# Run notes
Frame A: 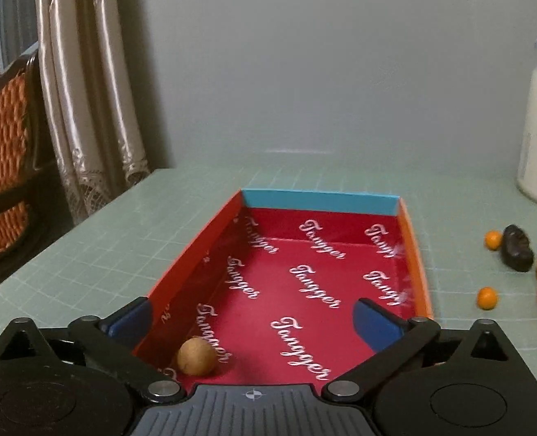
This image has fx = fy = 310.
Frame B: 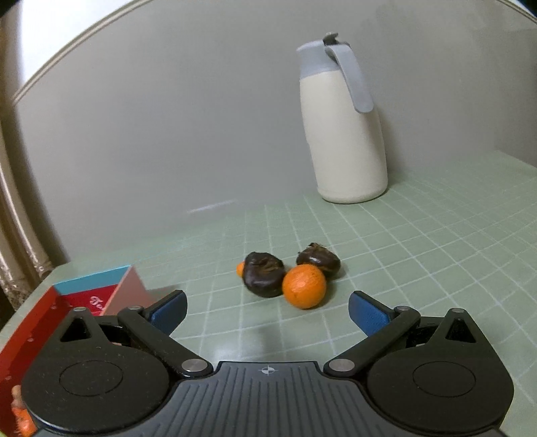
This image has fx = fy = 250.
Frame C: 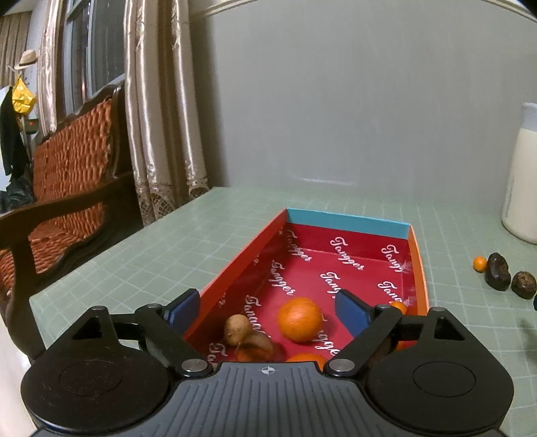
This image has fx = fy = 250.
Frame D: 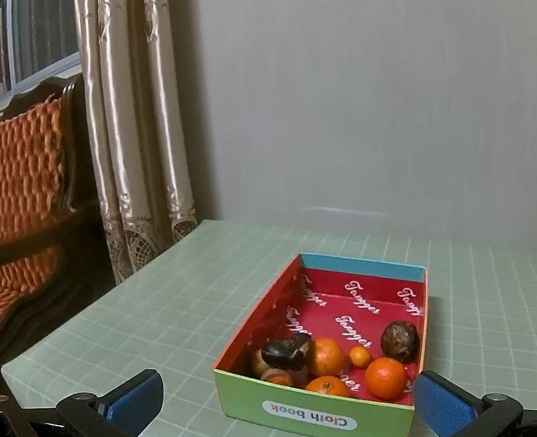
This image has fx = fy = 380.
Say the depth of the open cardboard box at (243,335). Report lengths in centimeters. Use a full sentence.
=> The camera is separated from the open cardboard box at (243,335) by 34.6 centimeters.
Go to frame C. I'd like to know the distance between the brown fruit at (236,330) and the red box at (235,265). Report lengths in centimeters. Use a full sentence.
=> Measured in 3D, the distance from the brown fruit at (236,330) to the red box at (235,265) is 5.9 centimeters.
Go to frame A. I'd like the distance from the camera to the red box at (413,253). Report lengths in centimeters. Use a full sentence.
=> The red box at (413,253) appears at a camera distance of 20.2 centimeters.
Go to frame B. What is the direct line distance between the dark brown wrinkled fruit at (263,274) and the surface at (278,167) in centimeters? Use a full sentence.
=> The dark brown wrinkled fruit at (263,274) and the surface at (278,167) sit about 29.5 centimeters from each other.
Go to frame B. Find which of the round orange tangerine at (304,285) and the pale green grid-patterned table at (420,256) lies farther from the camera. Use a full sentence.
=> For the round orange tangerine at (304,285) versus the pale green grid-patterned table at (420,256), the deeper object is the pale green grid-patterned table.
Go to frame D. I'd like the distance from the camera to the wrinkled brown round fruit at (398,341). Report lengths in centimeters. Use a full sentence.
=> The camera depth at the wrinkled brown round fruit at (398,341) is 34.6 centimeters.
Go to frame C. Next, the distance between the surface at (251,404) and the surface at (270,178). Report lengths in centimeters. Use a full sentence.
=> Taking depth into account, the surface at (251,404) and the surface at (270,178) are 62.0 centimeters apart.
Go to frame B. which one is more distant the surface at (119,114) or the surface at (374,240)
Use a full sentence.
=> As for the surface at (119,114) and the surface at (374,240), the farther away is the surface at (119,114).
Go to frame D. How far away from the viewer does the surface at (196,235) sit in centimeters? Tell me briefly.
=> The surface at (196,235) sits 75.0 centimeters from the camera.
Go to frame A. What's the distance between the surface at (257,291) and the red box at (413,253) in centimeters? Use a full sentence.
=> The actual distance between the surface at (257,291) and the red box at (413,253) is close to 13.3 centimeters.
